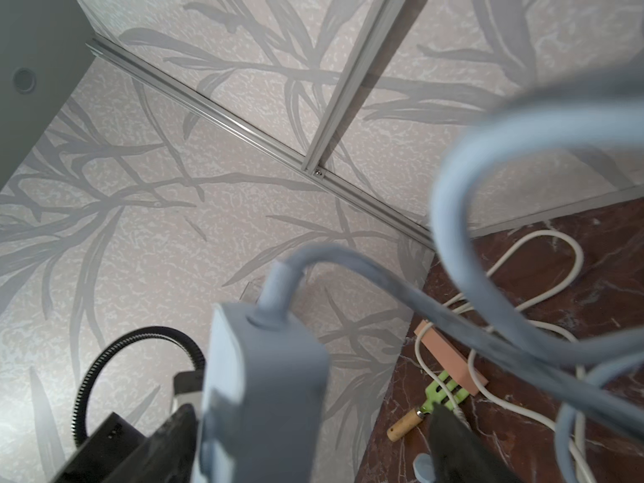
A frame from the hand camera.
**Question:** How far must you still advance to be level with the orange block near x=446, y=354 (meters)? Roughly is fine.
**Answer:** 0.29m.

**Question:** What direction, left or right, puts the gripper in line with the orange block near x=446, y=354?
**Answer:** Right.

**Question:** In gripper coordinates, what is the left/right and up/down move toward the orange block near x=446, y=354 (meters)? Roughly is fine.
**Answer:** 0.22m right, then 0.26m down.

